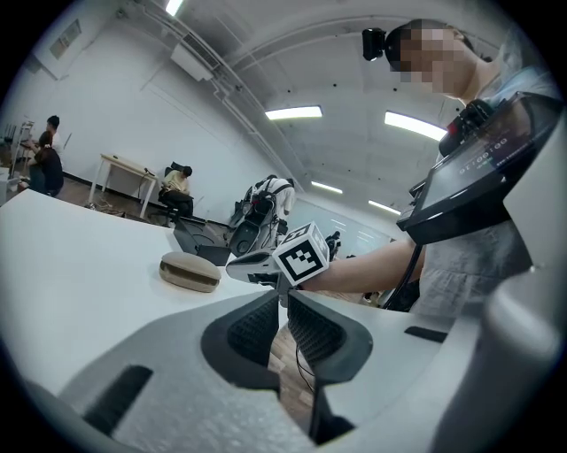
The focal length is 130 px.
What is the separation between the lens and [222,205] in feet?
12.307

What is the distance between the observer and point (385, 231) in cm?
432.8

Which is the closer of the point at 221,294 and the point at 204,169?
the point at 221,294

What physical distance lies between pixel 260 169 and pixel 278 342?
453.3 cm

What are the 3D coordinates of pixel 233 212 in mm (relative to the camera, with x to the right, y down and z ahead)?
(-1637, -429, 4147)

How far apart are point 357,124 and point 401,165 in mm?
1594

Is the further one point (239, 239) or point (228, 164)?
point (228, 164)

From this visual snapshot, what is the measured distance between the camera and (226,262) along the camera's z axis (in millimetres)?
485

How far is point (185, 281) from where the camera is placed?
272 millimetres

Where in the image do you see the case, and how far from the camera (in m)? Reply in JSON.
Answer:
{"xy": [190, 271], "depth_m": 0.280}

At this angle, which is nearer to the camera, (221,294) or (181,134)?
(221,294)

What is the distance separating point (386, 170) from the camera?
310.4cm

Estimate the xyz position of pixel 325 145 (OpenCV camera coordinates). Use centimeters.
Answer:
(120.9, -238.4, 353.1)

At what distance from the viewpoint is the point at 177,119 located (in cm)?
192.5

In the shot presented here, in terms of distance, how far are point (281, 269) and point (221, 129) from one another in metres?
3.921

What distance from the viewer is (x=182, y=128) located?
6.911 feet

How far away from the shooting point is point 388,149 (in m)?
2.455

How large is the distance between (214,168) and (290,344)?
151.62 inches
